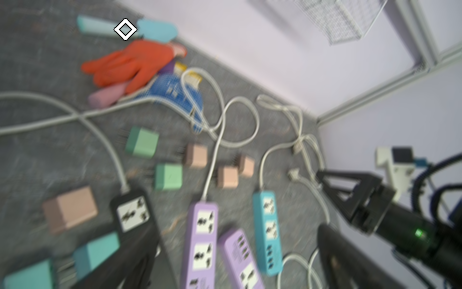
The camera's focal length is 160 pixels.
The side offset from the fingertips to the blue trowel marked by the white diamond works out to 231 millimetres to the left.
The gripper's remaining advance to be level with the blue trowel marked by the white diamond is 355 millimetres.
